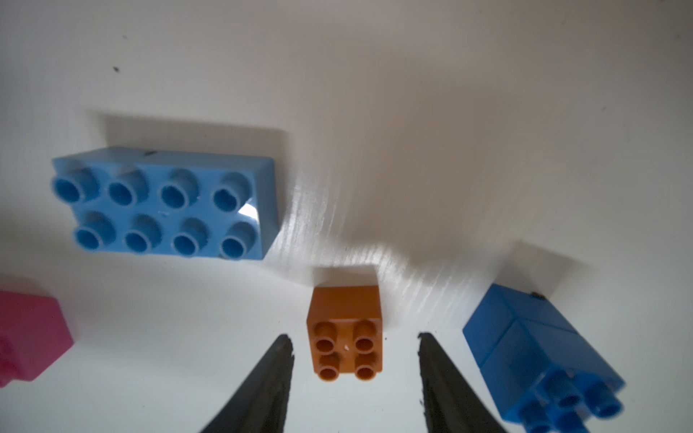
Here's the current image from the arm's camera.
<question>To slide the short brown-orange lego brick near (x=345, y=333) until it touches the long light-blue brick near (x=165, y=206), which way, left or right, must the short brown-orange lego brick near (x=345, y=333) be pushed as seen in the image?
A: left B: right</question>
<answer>A: left</answer>
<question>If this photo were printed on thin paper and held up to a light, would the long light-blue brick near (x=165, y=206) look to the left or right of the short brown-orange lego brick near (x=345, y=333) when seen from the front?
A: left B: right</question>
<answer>A: left</answer>
